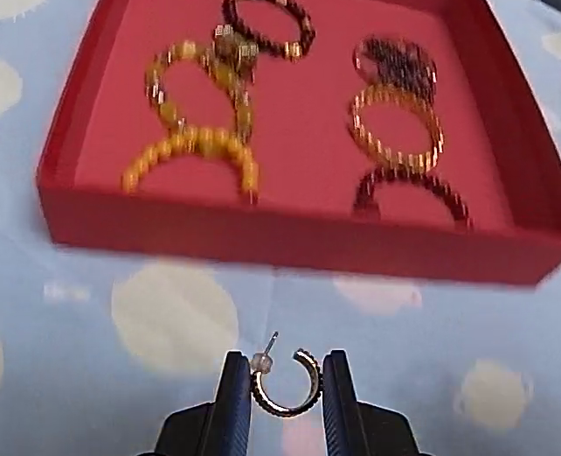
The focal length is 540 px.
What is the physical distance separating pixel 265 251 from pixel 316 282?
3.1 centimetres

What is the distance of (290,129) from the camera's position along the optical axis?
0.933ft

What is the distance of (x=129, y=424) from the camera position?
0.186m

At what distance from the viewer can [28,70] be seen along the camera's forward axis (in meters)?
0.268

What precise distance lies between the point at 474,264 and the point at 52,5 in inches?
11.50

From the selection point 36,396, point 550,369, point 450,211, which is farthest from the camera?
point 450,211

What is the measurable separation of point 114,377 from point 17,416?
0.137 ft

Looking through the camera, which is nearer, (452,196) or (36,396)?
(36,396)

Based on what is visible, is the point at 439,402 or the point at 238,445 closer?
the point at 238,445

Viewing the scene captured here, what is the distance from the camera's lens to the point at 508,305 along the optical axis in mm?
253

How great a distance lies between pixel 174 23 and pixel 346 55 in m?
0.111

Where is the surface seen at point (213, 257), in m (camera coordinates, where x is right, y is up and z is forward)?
(-0.028, -0.012, 0.225)

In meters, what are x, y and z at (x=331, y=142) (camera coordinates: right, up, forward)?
(0.028, 0.046, 0.287)

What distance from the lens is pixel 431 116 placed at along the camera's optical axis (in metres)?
0.307

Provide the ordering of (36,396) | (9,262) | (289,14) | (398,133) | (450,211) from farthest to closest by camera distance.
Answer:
1. (289,14)
2. (398,133)
3. (450,211)
4. (9,262)
5. (36,396)

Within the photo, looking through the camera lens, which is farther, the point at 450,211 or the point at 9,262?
the point at 450,211

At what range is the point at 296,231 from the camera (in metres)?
0.208

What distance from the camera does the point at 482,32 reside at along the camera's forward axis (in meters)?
0.332

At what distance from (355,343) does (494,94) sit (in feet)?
0.633

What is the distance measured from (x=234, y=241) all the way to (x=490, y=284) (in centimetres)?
13.1

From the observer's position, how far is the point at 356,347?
224 mm

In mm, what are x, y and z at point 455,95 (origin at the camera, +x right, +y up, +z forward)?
(116, 87, 336)

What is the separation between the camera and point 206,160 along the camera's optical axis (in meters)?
0.258
